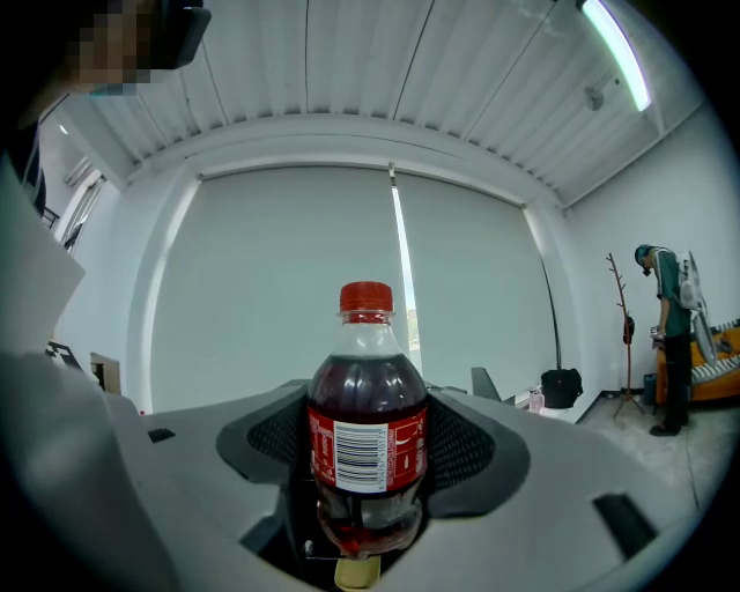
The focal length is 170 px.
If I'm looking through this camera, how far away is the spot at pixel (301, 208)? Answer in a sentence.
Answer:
The camera is separated from the spot at pixel (301, 208) by 1111 mm.
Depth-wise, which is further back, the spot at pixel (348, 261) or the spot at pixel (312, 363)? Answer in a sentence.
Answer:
Depth comparison of the spot at pixel (348, 261) and the spot at pixel (312, 363): the farther is the spot at pixel (348, 261).
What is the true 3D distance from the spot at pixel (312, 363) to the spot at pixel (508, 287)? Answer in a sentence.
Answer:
The spot at pixel (312, 363) and the spot at pixel (508, 287) are 1621 mm apart.
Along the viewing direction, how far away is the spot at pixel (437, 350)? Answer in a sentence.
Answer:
From the viewpoint of this photo, the spot at pixel (437, 350) is 1025 mm away.
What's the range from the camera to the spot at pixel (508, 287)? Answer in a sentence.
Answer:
The spot at pixel (508, 287) lies at roughly 1281 mm from the camera.
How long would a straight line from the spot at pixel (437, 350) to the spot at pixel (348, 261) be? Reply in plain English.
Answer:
Straight-line distance, the spot at pixel (437, 350) to the spot at pixel (348, 261): 785 mm.
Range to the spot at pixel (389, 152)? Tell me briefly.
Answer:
The depth of the spot at pixel (389, 152) is 1246 mm.
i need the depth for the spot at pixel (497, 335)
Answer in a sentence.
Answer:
From the viewpoint of this photo, the spot at pixel (497, 335) is 1145 mm away.
